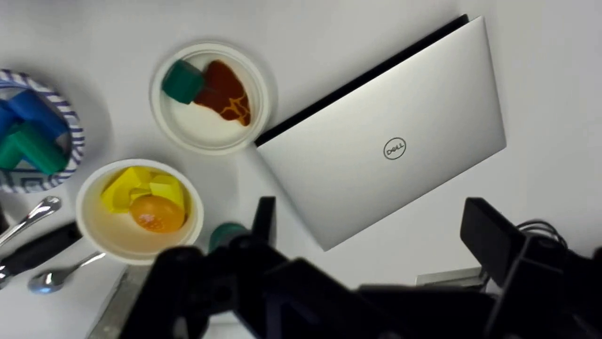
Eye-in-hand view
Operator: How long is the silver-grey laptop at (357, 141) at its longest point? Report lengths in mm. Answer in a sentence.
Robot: The longest measurement of the silver-grey laptop at (357, 141) is around 349 mm.
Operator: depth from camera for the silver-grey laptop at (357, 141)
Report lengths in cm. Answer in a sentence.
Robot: The silver-grey laptop at (357, 141) appears at a camera distance of 49 cm.
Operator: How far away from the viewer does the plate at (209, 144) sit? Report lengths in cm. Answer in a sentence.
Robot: The estimated depth of the plate at (209, 144) from the camera is 48 cm.
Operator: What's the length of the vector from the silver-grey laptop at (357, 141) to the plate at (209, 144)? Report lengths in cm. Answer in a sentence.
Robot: The silver-grey laptop at (357, 141) and the plate at (209, 144) sit about 21 cm from each other.
